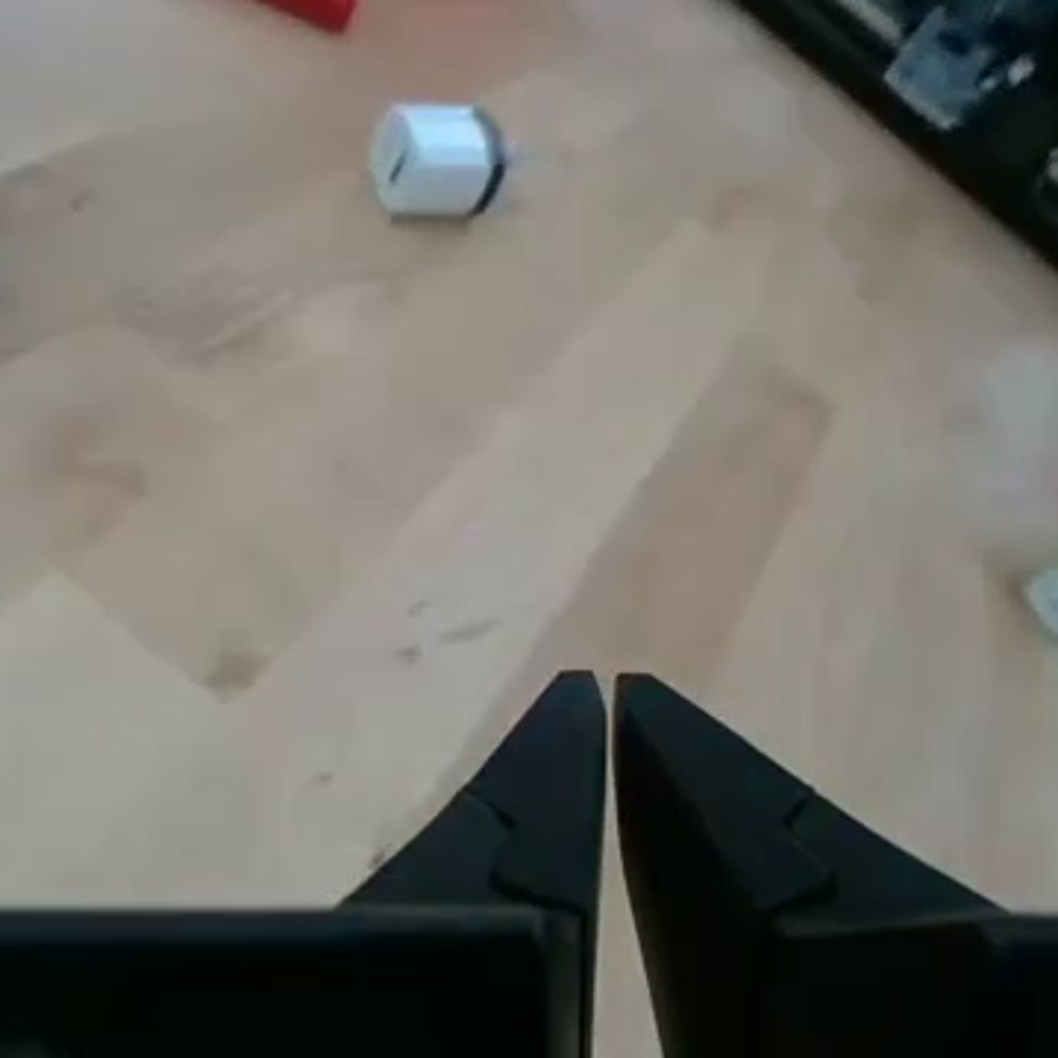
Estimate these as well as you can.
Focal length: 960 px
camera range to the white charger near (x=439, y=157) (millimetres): 296
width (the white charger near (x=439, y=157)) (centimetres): 4.3
